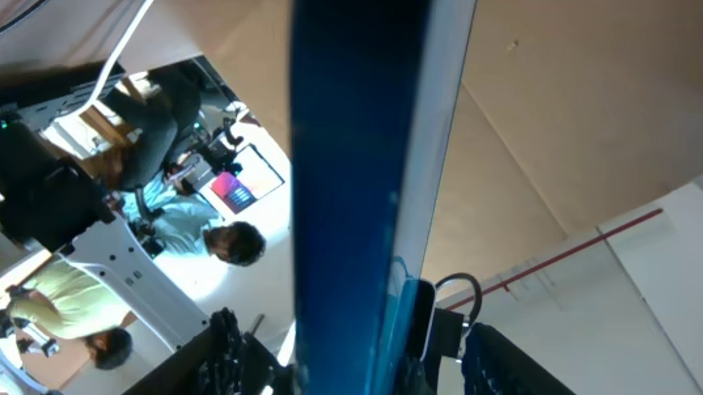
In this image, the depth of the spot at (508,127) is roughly 82.4 cm.
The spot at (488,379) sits 8.4 cm from the camera.
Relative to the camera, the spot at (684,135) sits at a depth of 74.2 cm.
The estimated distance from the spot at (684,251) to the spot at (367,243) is 270.4 cm.
